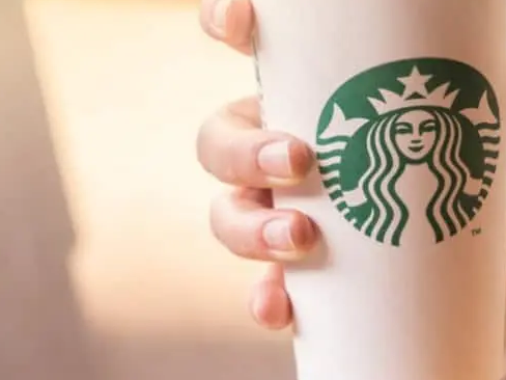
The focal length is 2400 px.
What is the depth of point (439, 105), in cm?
67.0
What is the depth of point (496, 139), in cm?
69.0
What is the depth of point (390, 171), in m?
0.675
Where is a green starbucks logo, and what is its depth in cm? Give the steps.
Location: (410, 148)
Endpoints: (357, 228), (467, 66)
Size in the image = √((467 - 357)² + (228 - 66)²) = 196 px
True size ≈ 5.5 cm
Depth = focal length × true size / size in the image = 2400 × 5.5 / 196 = 67.3 cm
